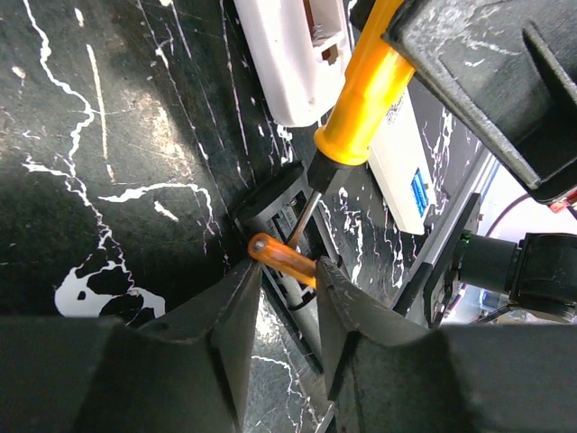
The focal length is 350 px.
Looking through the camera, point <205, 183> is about 0.126 m away.
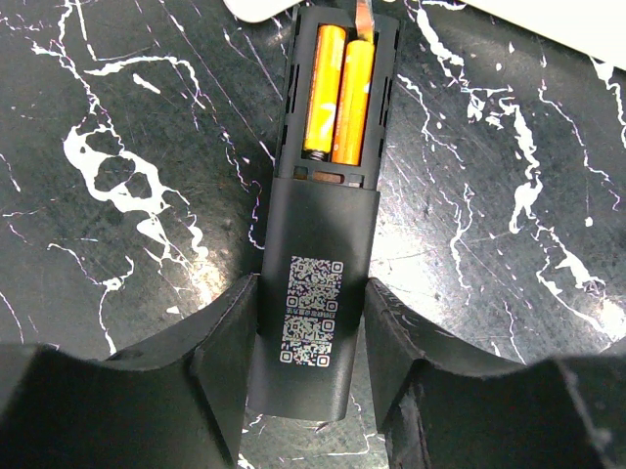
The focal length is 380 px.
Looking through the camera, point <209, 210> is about 0.148 m away.
